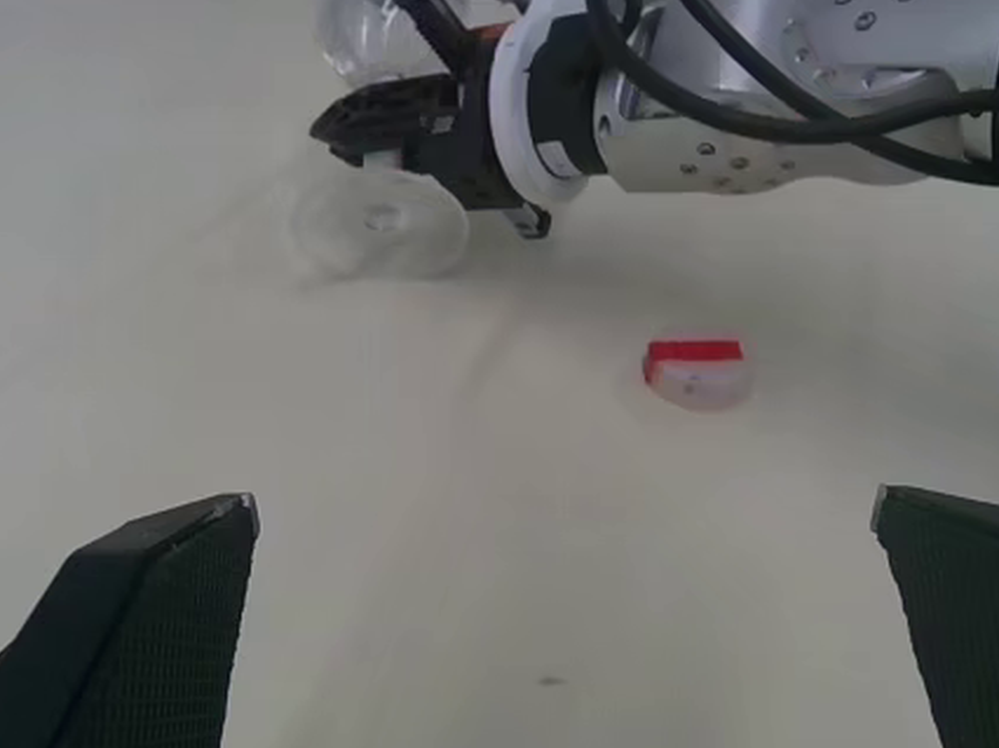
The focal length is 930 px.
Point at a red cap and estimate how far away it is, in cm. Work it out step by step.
Location: (697, 369)
Endpoints: (643, 377), (751, 374)
Size in pixels = √((751 − 643)² + (377 − 374)²) = 108 px
Real size ≈ 4.0 cm
Distance from the camera = focal length × real size ÷ size in pixels = 930 × 4.0 ÷ 108 = 34.4 cm
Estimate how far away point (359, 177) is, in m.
0.395
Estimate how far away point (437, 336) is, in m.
0.354
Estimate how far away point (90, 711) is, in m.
0.063
